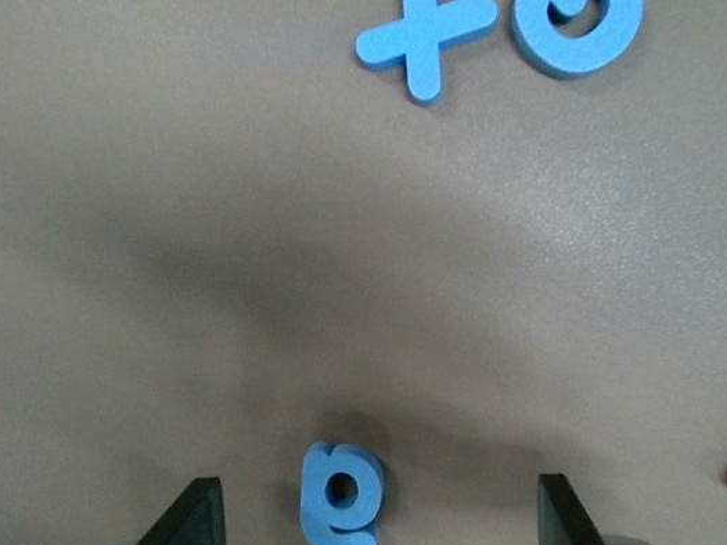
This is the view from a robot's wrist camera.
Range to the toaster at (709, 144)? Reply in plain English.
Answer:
The camera can't see the toaster from here.
